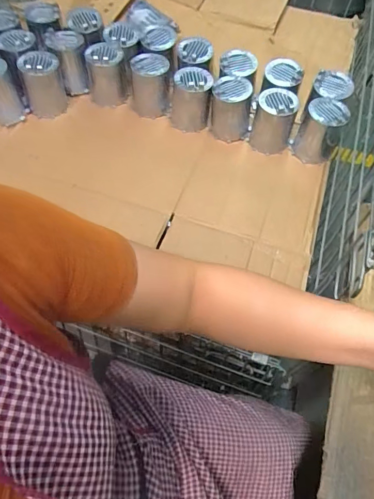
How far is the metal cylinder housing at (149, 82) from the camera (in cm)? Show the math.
Opposite edges: (149, 53), (152, 118)
True size ≈ 15.6 cm
Size in the image = sqrt((152 - 149)^2 + (118 - 53)^2) = 65 px
Focal length ≈ 380 px
Depth = focal length * true size / size in the image = 380 * 15.6 / 65 = 91.2 cm
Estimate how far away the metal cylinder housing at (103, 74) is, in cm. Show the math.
Opposite edges: (102, 42), (111, 106)
True size ≈ 16.0 cm
Size in the image = sqrt((111 - 102)^2 + (106 - 42)^2) = 65 px
Depth = focal length * true size / size in the image = 380 * 16.0 / 65 = 93.5 cm
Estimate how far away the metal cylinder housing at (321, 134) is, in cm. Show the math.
Opposite edges: (334, 99), (308, 163)
True size ≈ 15.5 cm
Size in the image = sqrt((334 - 308)^2 + (163 - 99)^2) = 69 px
Depth = focal length * true size / size in the image = 380 * 15.5 / 69 = 85.4 cm
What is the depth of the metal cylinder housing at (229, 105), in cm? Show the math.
Opposite edges: (233, 76), (228, 143)
True size ≈ 15.4 cm
Size in the image = sqrt((233 - 228)^2 + (143 - 76)^2) = 67 px
Depth = focal length * true size / size in the image = 380 * 15.4 / 67 = 87.3 cm
